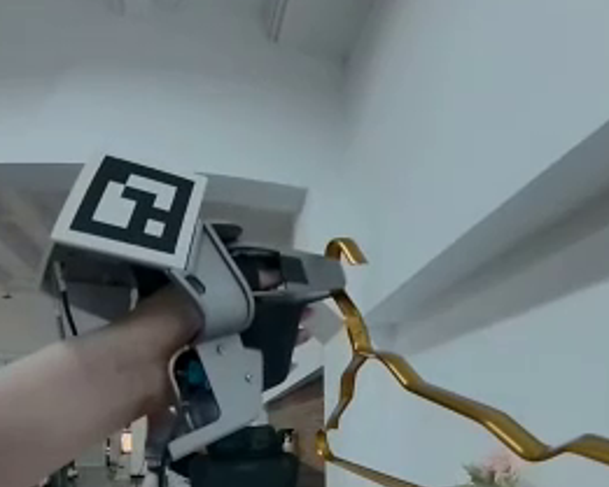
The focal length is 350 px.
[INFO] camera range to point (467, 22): 81 cm
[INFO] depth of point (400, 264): 98 cm
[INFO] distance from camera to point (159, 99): 176 cm
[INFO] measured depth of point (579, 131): 42 cm
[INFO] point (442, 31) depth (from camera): 95 cm
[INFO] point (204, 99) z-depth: 180 cm
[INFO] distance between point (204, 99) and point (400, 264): 137 cm
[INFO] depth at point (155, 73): 183 cm
